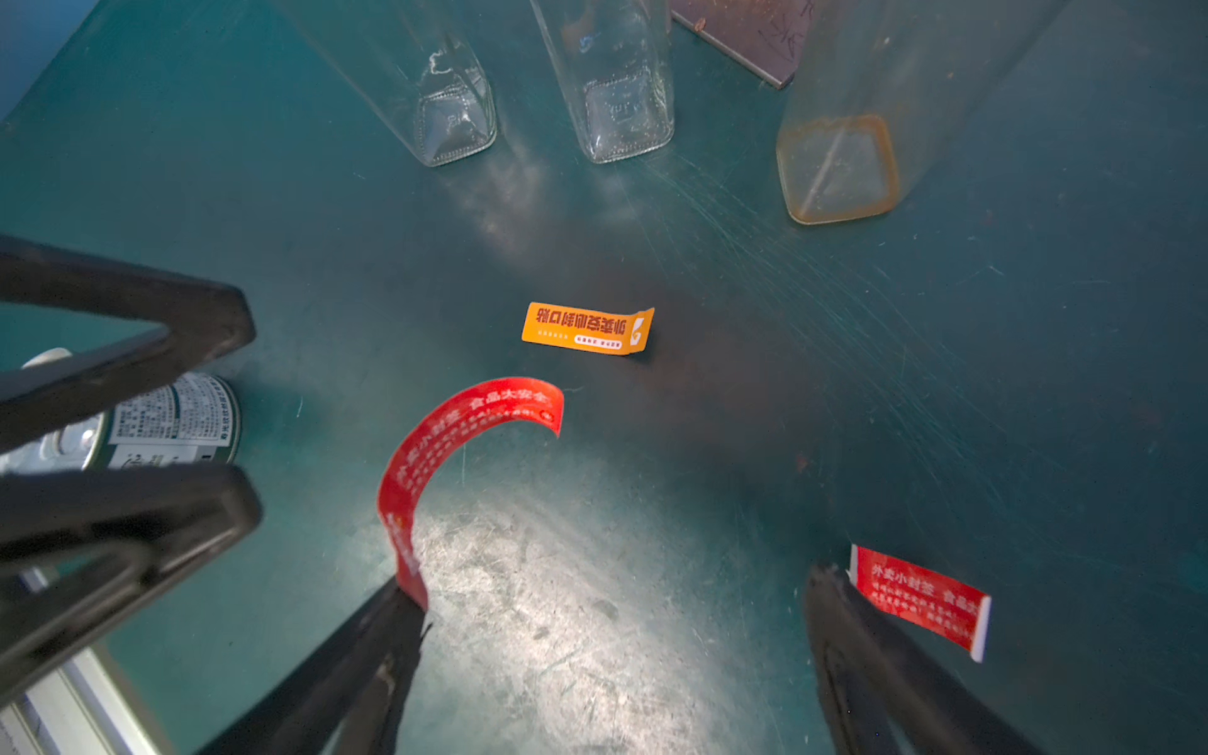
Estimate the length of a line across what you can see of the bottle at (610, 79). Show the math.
Real size: about 5.4 cm
Edges: (559, 82), (671, 77)
Size in pixels = sqrt((671 - 559)^2 + (82 - 77)^2) = 112 px
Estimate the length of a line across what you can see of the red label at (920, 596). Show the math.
Real size: about 2.1 cm
Edges: (907, 620), (934, 572)
Size in pixels = sqrt((934 - 907)^2 + (620 - 572)^2) = 55 px
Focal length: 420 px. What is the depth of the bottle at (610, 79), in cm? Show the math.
Distance = focal length * real size / size in pixels = 420 * 5.4 / 112 = 20.2 cm
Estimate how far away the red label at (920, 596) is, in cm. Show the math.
Distance = focal length * real size / size in pixels = 420 * 2.1 / 55 = 16.0 cm
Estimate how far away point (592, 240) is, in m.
0.241
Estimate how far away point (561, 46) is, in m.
0.190
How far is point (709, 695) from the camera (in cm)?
18.4
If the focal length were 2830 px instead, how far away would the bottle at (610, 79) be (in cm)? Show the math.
Distance = focal length * real size / size in pixels = 2830 * 5.4 / 112 = 136.4 cm
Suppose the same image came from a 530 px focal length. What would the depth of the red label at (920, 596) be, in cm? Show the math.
Distance = focal length * real size / size in pixels = 530 * 2.1 / 55 = 20.2 cm
